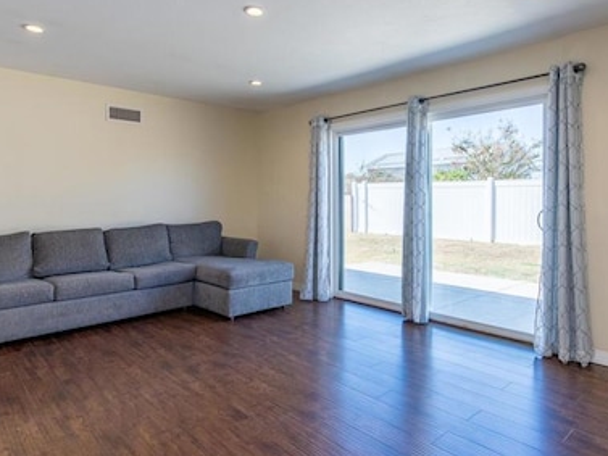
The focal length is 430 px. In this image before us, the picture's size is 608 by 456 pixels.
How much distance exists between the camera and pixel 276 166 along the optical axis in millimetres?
5995

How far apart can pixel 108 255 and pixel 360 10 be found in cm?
351

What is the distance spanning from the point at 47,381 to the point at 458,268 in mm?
3506

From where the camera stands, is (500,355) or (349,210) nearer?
(500,355)

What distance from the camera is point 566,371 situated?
9.80 ft

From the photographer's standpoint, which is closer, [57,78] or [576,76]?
[576,76]

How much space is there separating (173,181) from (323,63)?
257 cm

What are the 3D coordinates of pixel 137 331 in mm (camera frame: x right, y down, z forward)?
(-1525, 953, 4041)

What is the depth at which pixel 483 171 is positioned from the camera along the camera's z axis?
3.84 metres

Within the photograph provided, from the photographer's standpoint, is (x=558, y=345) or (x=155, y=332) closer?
(x=558, y=345)

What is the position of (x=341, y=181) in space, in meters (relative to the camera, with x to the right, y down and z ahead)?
(0.47, -0.58, 5.26)

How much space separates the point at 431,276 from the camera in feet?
13.8

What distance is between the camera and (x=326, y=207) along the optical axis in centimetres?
510

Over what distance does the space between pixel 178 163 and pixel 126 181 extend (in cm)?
69

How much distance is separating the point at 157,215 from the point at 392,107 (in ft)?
10.2

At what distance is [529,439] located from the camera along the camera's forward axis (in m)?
2.14

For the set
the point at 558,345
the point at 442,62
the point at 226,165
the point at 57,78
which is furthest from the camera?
the point at 226,165

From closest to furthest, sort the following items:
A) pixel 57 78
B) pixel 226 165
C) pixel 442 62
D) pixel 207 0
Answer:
1. pixel 207 0
2. pixel 442 62
3. pixel 57 78
4. pixel 226 165

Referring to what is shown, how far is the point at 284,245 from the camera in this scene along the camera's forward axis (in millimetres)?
5888

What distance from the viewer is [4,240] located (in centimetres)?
404

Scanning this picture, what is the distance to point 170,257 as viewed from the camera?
5.08 meters

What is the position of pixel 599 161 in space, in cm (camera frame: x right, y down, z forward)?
(217, -49, 304)

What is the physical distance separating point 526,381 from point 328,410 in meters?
1.40
